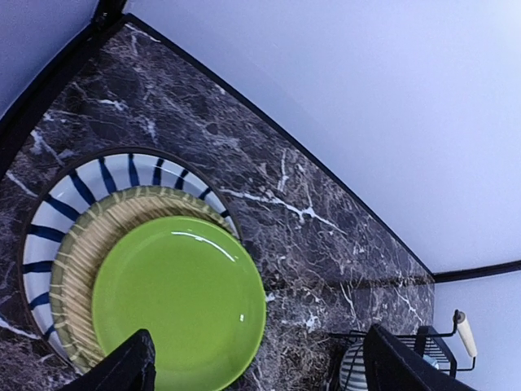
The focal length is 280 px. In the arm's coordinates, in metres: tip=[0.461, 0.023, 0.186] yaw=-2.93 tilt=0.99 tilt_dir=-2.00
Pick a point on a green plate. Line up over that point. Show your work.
Green plate: pixel (177, 278)
Spot straight below the gripper: (139, 311)
Error right in the picture ≈ 0.032 m
Error up in the picture ≈ 0.028 m
Picture right, in the arm's axes = (cos(yaw), sin(yaw)) = (cos(-2.93), sin(-2.93)) = (-0.978, -0.210)
Picture up, in the arm's axes = (-sin(yaw), cos(yaw)) = (0.210, -0.978)
Move = error right · picture right + error up · picture up = 0.032 · (-0.978, -0.210) + 0.028 · (0.210, -0.978) = (-0.025, -0.034) m
Goal = tip + move = (0.461, 0.023) + (-0.025, -0.034) = (0.436, -0.011) m
Distance to move = √((-0.025)² + (-0.034)²) = 0.042 m
Lined up before the move (within 0.02 m)? 0.042 ≥ 0.02, so no
